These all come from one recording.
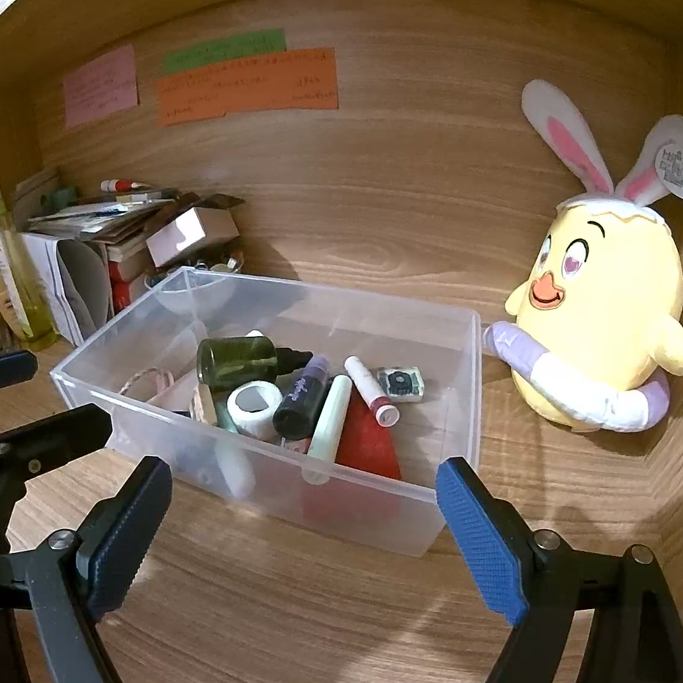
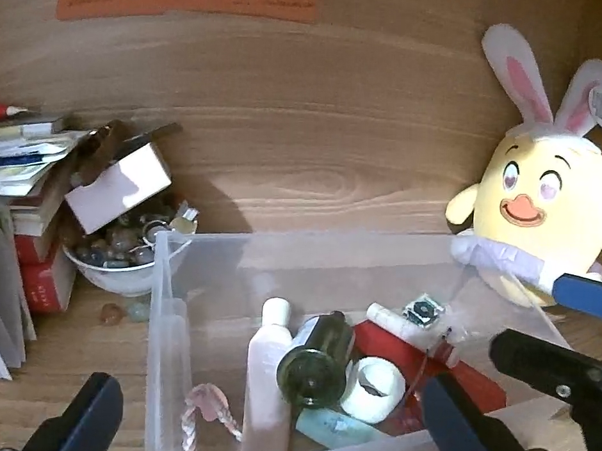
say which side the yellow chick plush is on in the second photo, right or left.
Right
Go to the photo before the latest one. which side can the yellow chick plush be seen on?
Right
